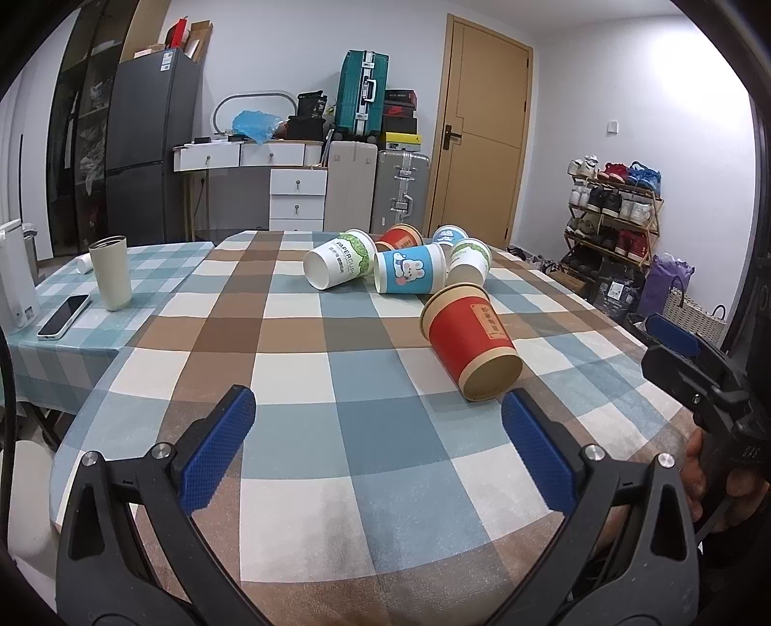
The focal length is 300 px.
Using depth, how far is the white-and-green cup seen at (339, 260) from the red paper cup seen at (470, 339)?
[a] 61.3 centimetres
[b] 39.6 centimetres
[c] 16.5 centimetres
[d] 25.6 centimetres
d
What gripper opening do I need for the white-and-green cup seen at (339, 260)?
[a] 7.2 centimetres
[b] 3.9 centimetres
a
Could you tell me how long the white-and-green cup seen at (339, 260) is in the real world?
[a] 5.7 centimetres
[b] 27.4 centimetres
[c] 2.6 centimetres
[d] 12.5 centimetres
d
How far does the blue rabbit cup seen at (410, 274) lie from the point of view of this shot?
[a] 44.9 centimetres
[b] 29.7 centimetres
a
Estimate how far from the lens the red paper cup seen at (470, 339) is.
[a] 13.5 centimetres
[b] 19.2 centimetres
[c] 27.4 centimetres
c
